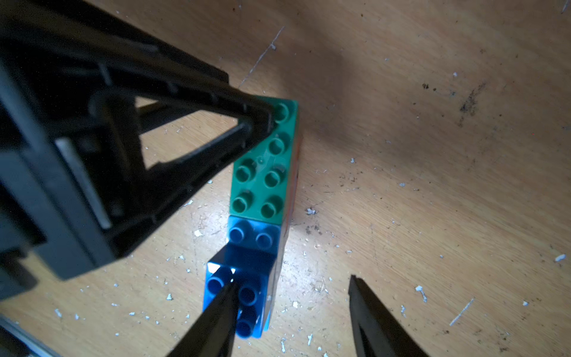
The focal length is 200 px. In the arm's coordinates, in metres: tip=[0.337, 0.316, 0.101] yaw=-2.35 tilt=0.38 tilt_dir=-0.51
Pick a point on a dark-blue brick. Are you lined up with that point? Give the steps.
Dark-blue brick: pixel (253, 262)
Spot straight below the gripper: (299, 225)
Error right in the picture ~ -0.018 m
Error up in the picture ~ 0.011 m, after correcting for the viewing angle (in raw pixels, the point is below the landing spot)
Picture right, in the arm's axes = (cos(yaw), sin(yaw)) = (cos(-2.35), sin(-2.35)) = (-0.703, -0.711)
Picture up, in the arm's axes = (-sin(yaw), cos(yaw)) = (0.711, -0.703)
Move = error right * picture right + error up * picture up = -0.018 * (-0.703, -0.711) + 0.011 * (0.711, -0.703) = (0.020, 0.005) m
Goal = tip + move = (0.337, 0.316) + (0.020, 0.005) = (0.357, 0.321) m
Length of the move = sqrt(0.020**2 + 0.005**2) = 0.021 m
Lined up (within 0.02 m)? 0.021 >= 0.02, so no
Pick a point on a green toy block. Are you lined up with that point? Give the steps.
Green toy block: pixel (262, 185)
Spot straight below the gripper: (299, 225)
Error right in the picture ~ -0.016 m
Error up in the picture ~ 0.045 m
Picture right, in the arm's axes = (cos(yaw), sin(yaw)) = (cos(-2.35), sin(-2.35)) = (-0.703, -0.711)
Picture up, in the arm's axes = (-sin(yaw), cos(yaw)) = (0.711, -0.703)
Move = error right * picture right + error up * picture up = -0.016 * (-0.703, -0.711) + 0.045 * (0.711, -0.703) = (0.043, -0.020) m
Goal = tip + move = (0.337, 0.316) + (0.043, -0.020) = (0.380, 0.296) m
Length of the move = sqrt(0.043**2 + (-0.020)**2) = 0.047 m
Lined up (within 0.02 m)? 0.047 >= 0.02, so no
